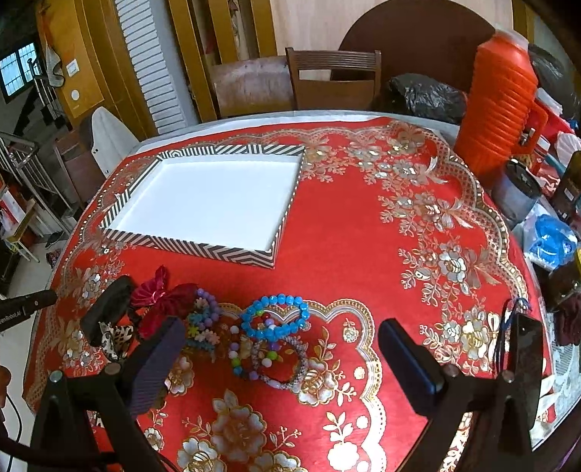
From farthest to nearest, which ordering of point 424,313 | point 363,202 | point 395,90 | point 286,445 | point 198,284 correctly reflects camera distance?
point 395,90 → point 363,202 → point 198,284 → point 424,313 → point 286,445

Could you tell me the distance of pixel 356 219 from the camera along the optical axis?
12.58 inches

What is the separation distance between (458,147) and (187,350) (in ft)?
1.83

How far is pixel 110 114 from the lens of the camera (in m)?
0.69

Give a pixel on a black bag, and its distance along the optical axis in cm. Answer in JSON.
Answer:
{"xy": [424, 97], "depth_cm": 61.8}

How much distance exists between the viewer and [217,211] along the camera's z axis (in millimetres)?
347

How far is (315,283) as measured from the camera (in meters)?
0.26

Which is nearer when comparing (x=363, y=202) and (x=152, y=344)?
(x=152, y=344)

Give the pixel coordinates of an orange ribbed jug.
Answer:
[498,102]

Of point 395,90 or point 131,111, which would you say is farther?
point 131,111

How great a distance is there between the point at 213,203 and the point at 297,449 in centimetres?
35.3

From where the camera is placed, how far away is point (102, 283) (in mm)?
278

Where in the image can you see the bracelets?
[271, 335]

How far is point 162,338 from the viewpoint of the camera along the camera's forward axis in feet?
0.26

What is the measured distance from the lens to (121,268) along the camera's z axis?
0.964ft

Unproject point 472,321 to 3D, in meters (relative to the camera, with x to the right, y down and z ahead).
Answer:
(0.226, 0.098, 0.207)

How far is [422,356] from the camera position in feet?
0.24

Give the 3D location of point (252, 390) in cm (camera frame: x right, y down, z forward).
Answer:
(-3.6, 15.0, 18.9)

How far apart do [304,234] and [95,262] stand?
1.211 ft

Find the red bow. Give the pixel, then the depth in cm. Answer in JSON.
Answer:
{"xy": [159, 297], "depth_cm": 23.7}

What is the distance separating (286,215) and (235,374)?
212 millimetres
